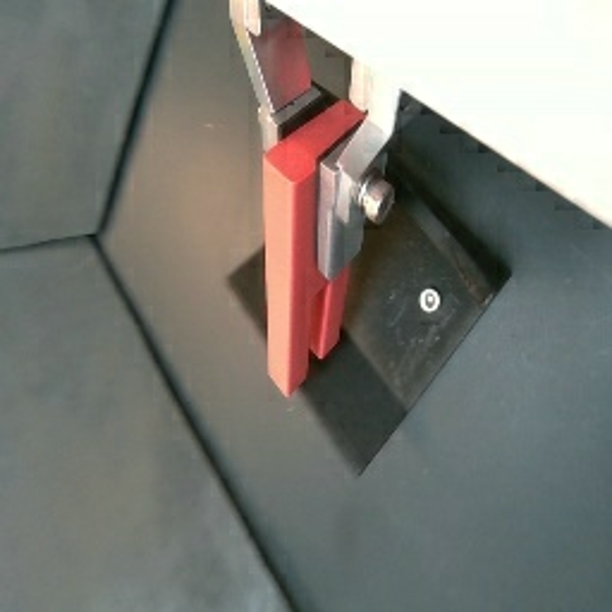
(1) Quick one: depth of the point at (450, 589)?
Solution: About 21.3 centimeters from the camera.
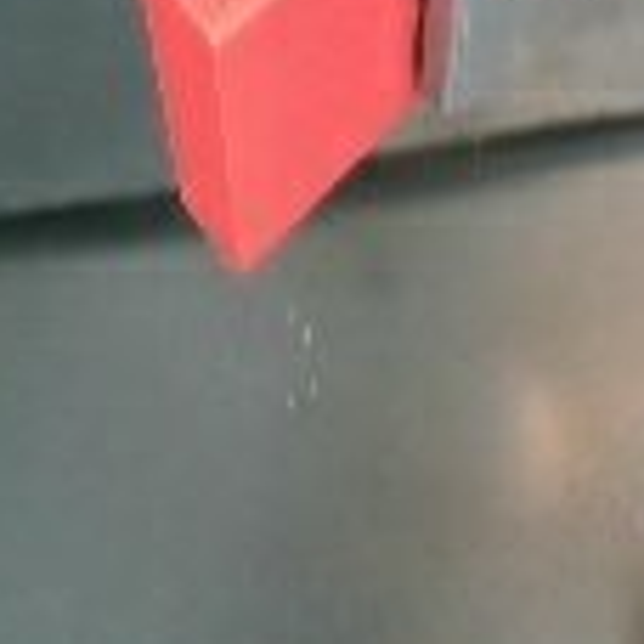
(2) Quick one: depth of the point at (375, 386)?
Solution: About 26.0 centimeters from the camera.
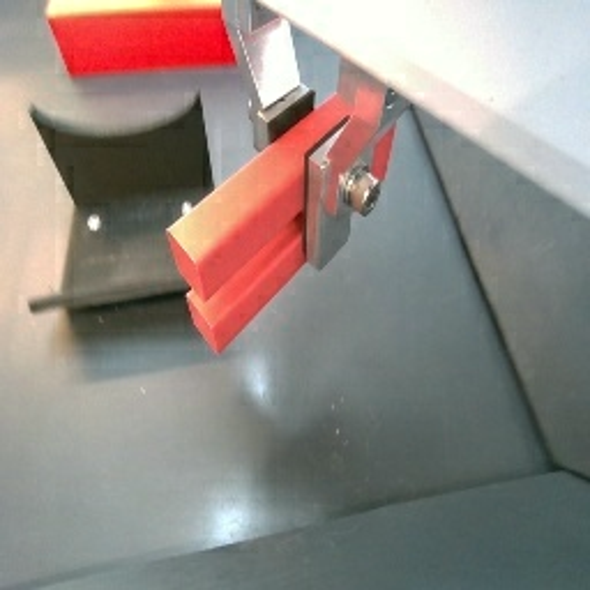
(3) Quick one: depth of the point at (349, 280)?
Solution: About 28.8 centimeters from the camera.
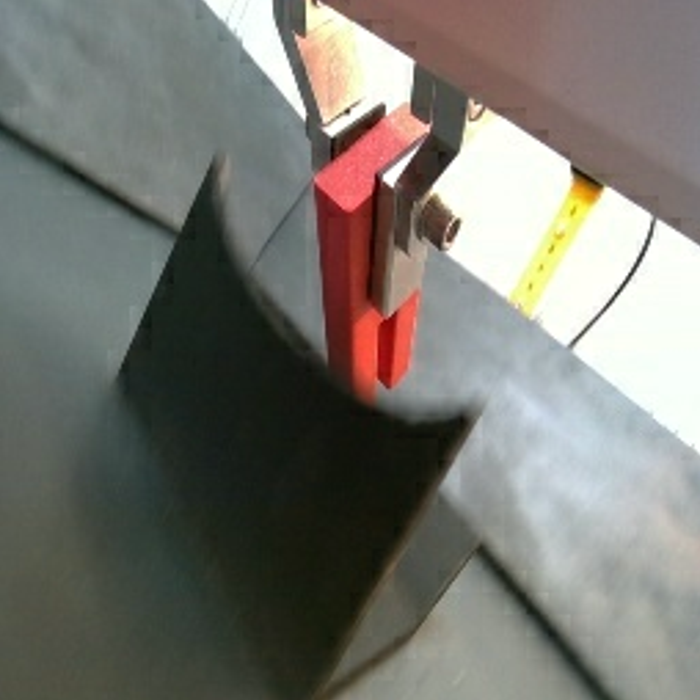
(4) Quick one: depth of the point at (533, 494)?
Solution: About 32.5 centimeters from the camera.
